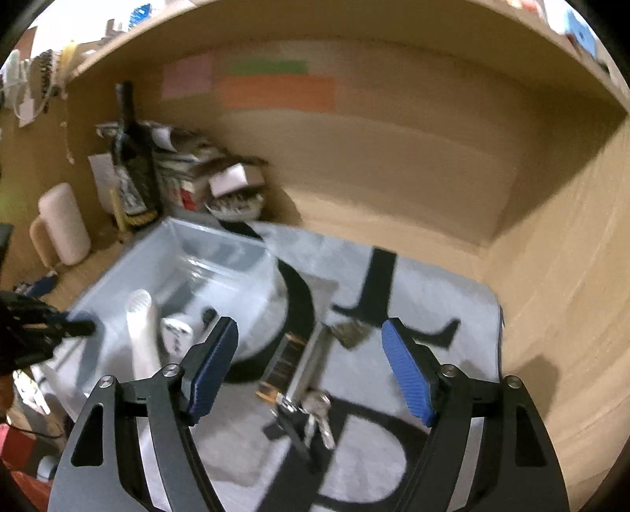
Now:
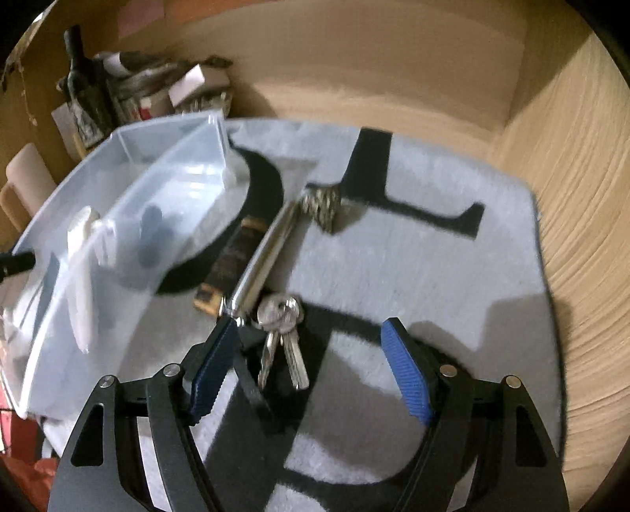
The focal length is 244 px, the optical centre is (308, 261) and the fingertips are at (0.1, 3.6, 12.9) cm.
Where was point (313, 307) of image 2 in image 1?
[337, 400]
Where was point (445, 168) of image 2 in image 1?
[434, 288]
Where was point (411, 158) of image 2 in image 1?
[410, 278]
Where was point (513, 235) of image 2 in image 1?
[479, 343]
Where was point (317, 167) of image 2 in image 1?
[339, 289]
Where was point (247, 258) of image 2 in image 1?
[294, 364]
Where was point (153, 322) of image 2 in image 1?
[221, 403]
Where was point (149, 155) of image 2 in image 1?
[200, 253]
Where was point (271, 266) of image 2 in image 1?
[312, 371]
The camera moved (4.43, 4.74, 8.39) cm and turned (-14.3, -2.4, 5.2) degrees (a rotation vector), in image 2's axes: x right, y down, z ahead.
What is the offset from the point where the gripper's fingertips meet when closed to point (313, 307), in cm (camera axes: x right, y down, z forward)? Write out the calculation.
In image 1: (337, 400)
Lens distortion: too large to triangulate
Depth by eye ≈ 15.0 cm
Right of the camera = (x - centre x) × depth / focal length = (313 - 308) × 15.0 / 244 = 0.3 cm
Down from the camera = (y - centre y) × depth / focal length = (307 - 261) × 15.0 / 244 = 2.8 cm
From the fingertips = (right, down, depth) - fingertips = (0.3, 2.8, 15.0) - (0.1, 3.6, 12.9) = (0.2, -0.8, 2.1) cm
Is that point where the fingertips would close? no
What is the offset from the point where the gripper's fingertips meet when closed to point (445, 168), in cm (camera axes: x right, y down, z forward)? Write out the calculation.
In image 1: (434, 288)
Lens distortion: too large to triangulate
Depth by eye ≈ 22.3 cm
Right of the camera ≈ 15.0 cm
Down from the camera ≈ -10.2 cm
From the fingertips = (right, down, depth) - fingertips = (15.0, -10.2, 22.3) - (0.1, 3.6, 12.9) = (14.9, -13.8, 9.4) cm
Is that point where the fingertips would close? no
